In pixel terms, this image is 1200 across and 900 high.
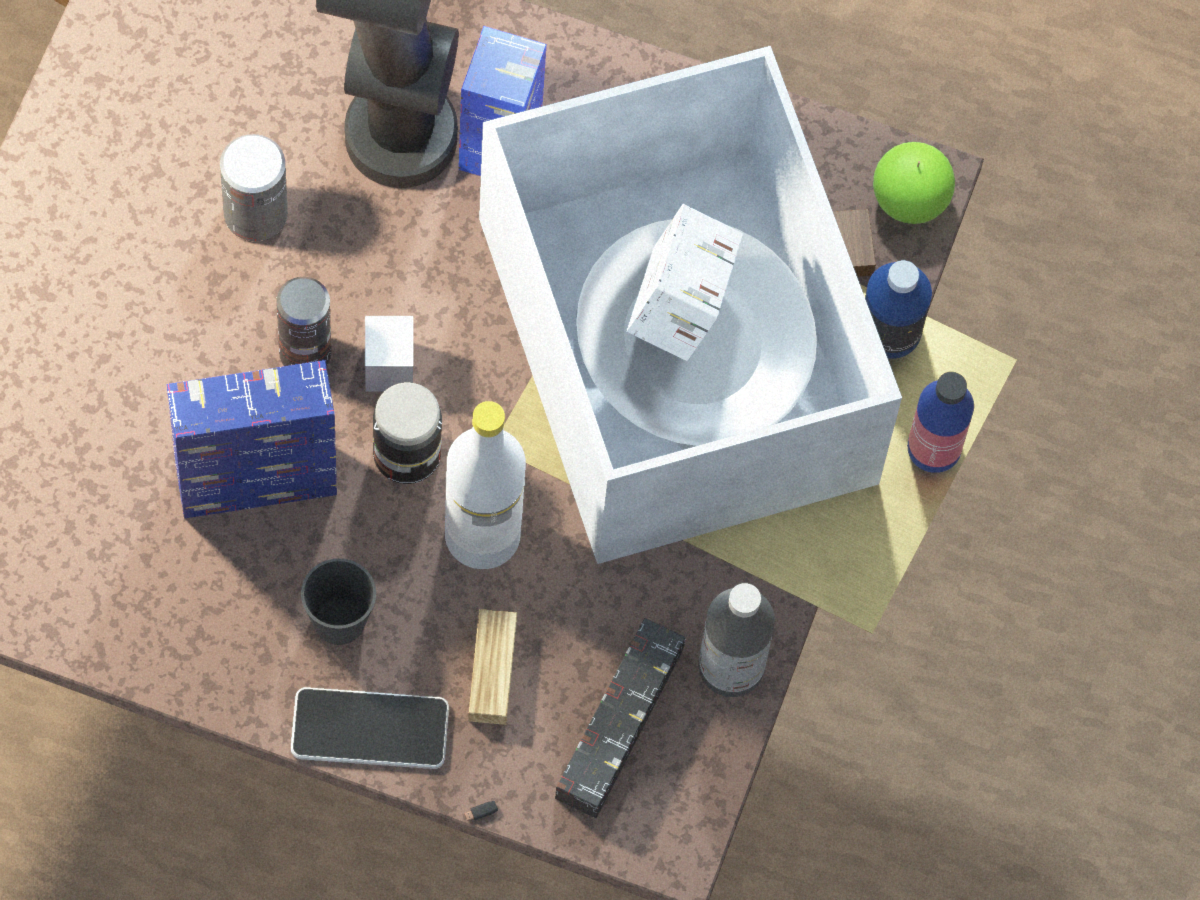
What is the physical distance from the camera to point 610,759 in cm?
447.3

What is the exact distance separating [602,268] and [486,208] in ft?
0.556

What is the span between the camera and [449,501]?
14.692 ft

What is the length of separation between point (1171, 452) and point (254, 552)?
4.770 ft

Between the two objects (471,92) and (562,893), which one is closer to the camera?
(471,92)

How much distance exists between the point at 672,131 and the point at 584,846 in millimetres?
742

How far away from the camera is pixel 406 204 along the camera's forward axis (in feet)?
15.544

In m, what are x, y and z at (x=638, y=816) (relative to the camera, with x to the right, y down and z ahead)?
(0.038, 0.359, 4.491)

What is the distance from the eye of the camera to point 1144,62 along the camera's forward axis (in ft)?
19.017

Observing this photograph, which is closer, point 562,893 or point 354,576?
point 354,576

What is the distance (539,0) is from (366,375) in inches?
50.61

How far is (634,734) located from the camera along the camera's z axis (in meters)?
4.484

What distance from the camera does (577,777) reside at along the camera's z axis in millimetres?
4464

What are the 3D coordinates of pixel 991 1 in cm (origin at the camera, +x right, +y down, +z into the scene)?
(49.7, -57.0, 582.1)

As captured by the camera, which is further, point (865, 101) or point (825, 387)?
point (865, 101)

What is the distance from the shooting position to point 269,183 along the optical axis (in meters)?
4.606

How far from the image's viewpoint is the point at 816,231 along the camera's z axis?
456.2cm
